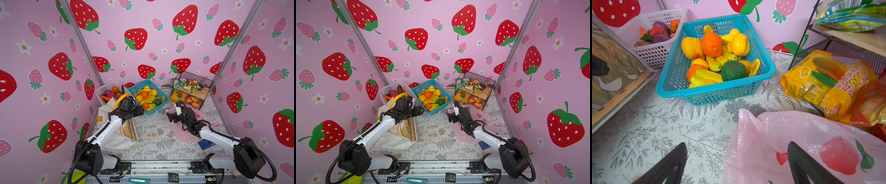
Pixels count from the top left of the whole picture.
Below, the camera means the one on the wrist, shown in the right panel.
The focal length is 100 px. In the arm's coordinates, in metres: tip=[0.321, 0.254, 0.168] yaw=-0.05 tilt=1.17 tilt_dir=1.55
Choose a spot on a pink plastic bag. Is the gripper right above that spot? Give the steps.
Pink plastic bag: pixel (799, 132)
Spot straight below the gripper: (740, 167)
Error right in the image ≈ 0.102 m
Error up in the image ≈ 0.039 m
Image right, in the arm's axes = (cos(yaw), sin(yaw)) = (cos(-0.05), sin(-0.05)) = (0.999, -0.050)
Image up, in the arm's axes = (-sin(yaw), cos(yaw)) = (0.050, 0.999)
Move = error right × image right + error up × image up = 0.102 × (0.999, -0.050) + 0.039 × (0.050, 0.999) = (0.104, 0.034) m
Goal = tip + move = (0.321, 0.254) + (0.104, 0.034) = (0.425, 0.288) m
Length of the move = √(0.104² + 0.034²) = 0.109 m
Lined up (within 0.02 m)? 0.109 ≥ 0.02, so no
